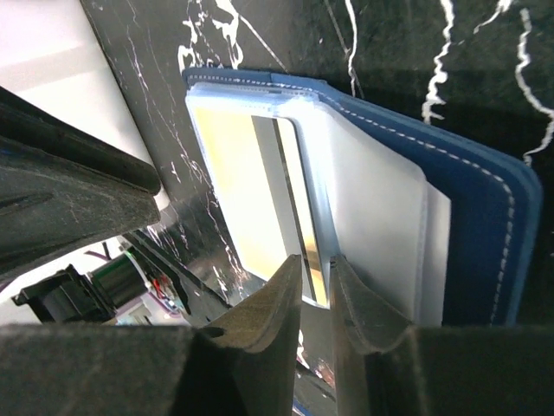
Relative to the navy-blue soft bifold holder seen at (409, 199), the gripper is on the left.
With respect to the blue cover seen at (490, 185), the fingertips show up on the left side of the frame.
